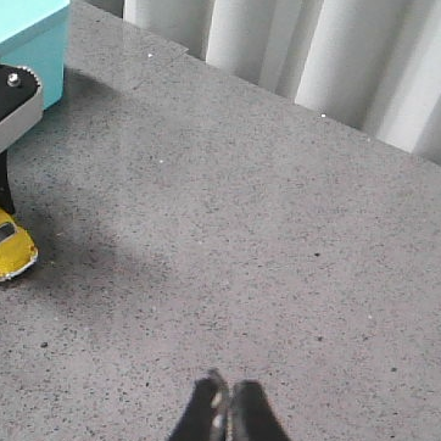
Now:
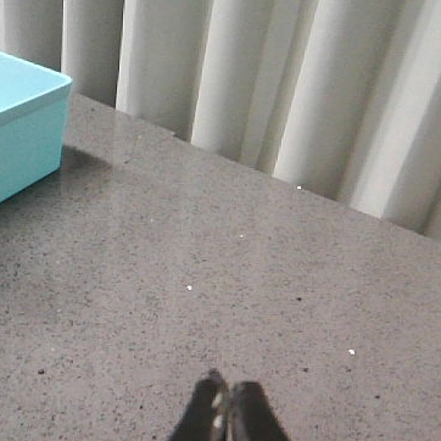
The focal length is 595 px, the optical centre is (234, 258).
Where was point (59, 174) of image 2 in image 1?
[61, 106]
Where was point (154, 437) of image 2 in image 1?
[159, 419]
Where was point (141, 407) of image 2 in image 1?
[147, 384]
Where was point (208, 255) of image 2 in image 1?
[222, 203]
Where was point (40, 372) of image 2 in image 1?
[43, 345]
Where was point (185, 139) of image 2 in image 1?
[199, 57]
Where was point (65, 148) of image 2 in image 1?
[68, 71]
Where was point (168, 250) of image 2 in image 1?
[178, 197]
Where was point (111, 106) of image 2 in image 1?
[118, 16]
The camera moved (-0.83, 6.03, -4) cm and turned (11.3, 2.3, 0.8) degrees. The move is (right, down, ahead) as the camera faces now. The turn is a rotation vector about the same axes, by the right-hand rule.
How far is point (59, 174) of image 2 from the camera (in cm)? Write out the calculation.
Same point in image 1: (61, 106)
Lens distortion: small
With the camera's turn undone = (61, 106) rotated by (-11.3, -2.3, -0.8) degrees = (39, 228)
Parallax in y = 228 - 174 = 54 px
Pixels from centre = 228 - 258 = -30 px
Depth = (focal length × move down - pixels from centre × move ahead) / parallax = (595 × 6.03 - (-30) × (-4)) / 54 = (3587.85 - 120) / 54 = 3467.85 / 54 = 64.2 cm
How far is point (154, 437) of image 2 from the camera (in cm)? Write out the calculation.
Same point in image 1: (159, 419)
Lens distortion: small
With the camera's turn undone = (159, 419) rotated by (-11.3, -2.3, -0.8) degrees = (131, 557)
Parallax in y = 557 - 437 = 120 px
Pixels from centre = 557 - 258 = 299 px
Depth = (focal length × move down - pixels from centre × move ahead) / parallax = (595 × 6.03 - 299 × (-4)) / 120 = (3587.85 - (-1196)) / 120 = 4783.85 / 120 = 39.9 cm
